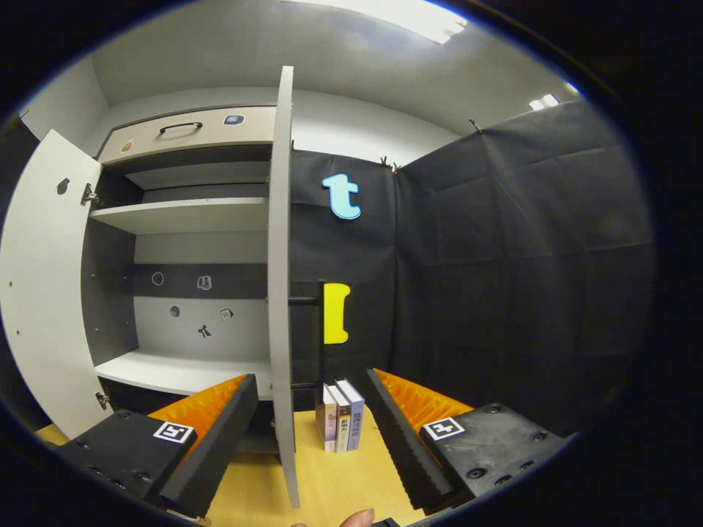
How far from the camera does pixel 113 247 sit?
1.295ft

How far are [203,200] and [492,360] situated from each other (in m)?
1.003

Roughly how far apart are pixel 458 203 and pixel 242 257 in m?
0.868

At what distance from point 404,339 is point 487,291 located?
1.577 ft

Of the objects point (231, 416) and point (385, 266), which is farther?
point (385, 266)

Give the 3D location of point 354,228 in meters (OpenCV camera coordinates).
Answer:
(0.019, -0.194, 1.121)

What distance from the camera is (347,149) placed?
1305 millimetres

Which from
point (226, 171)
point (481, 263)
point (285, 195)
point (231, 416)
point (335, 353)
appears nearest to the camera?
point (231, 416)

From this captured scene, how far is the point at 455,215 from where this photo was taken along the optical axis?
90.0 cm

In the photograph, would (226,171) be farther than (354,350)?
No

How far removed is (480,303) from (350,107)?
2.433m

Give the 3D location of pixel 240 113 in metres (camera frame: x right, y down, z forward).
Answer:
(-0.244, -0.422, 0.413)

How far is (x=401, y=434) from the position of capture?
71 millimetres

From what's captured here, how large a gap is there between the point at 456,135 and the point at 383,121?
1536 millimetres

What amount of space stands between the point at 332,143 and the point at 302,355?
1.362m

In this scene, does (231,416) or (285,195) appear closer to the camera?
(231,416)

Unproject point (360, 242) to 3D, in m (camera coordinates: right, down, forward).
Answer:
(0.046, -0.113, 1.119)

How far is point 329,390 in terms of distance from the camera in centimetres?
60.3

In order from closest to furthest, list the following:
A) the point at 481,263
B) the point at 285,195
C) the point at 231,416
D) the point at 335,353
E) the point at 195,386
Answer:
1. the point at 231,416
2. the point at 285,195
3. the point at 195,386
4. the point at 481,263
5. the point at 335,353

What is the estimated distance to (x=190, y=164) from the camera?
0.449 meters

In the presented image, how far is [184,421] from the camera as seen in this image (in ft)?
0.200

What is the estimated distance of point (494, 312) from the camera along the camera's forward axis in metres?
0.700

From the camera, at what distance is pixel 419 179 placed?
1.111 meters
